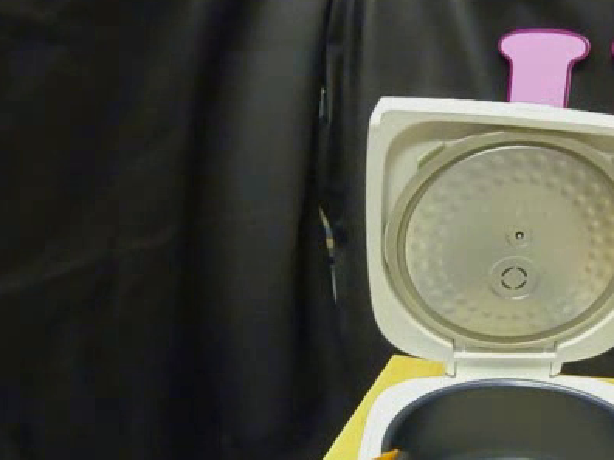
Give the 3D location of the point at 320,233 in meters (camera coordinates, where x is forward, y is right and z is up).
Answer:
(0.835, 0.022, -0.006)

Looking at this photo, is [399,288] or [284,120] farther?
[284,120]

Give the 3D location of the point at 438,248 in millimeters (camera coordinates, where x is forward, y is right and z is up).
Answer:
(365, 99, -16)

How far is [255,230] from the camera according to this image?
75.0 centimetres

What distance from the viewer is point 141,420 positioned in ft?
1.985

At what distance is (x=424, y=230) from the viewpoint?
360 millimetres

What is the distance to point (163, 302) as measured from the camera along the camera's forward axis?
0.646 meters

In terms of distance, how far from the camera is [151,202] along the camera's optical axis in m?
0.616

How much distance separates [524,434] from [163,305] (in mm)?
477

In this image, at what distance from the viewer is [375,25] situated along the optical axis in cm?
75.9

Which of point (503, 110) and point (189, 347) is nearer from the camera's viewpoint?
point (503, 110)

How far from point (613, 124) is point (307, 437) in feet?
2.622

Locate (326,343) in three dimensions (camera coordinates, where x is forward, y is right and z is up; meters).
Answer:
(0.863, 0.026, -0.222)

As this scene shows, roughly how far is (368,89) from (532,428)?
0.612 m

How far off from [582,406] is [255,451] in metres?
0.616

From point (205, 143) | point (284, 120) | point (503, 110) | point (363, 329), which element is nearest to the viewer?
point (503, 110)

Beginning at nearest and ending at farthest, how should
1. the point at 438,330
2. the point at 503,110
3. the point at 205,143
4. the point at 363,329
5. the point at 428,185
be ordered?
the point at 503,110 → the point at 428,185 → the point at 438,330 → the point at 205,143 → the point at 363,329

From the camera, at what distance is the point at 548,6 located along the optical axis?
2.208 ft

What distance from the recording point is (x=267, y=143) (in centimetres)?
74.5

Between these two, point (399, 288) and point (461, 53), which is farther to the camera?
point (461, 53)

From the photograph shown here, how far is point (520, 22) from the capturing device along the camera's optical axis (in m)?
0.709

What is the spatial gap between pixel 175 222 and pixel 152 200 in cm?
5.3

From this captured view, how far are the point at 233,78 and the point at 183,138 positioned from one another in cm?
12.6
